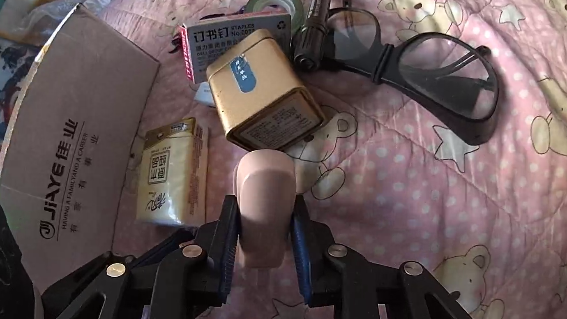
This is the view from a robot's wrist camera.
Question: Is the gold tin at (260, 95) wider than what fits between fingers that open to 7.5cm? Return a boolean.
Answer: False

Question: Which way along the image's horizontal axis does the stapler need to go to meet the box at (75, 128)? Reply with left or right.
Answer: Left.

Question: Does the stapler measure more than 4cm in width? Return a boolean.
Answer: False

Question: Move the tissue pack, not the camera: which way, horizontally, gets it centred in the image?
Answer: Right.

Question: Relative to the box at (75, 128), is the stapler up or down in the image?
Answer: Down.

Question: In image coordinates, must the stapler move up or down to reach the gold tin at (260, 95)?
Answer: Up.

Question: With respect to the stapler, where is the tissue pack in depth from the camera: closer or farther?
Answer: Farther.

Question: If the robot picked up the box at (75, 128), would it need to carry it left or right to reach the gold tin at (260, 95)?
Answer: Right.

